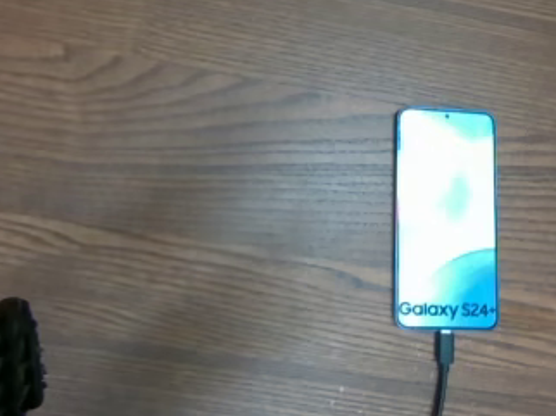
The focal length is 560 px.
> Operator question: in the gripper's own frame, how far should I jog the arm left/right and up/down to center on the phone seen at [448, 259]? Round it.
The alignment correction needed for the phone seen at [448, 259] in the tool frame is 10 centimetres to the right and 19 centimetres down.
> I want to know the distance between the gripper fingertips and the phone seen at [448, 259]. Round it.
The phone seen at [448, 259] lies roughly 33 centimetres from the fingertips.
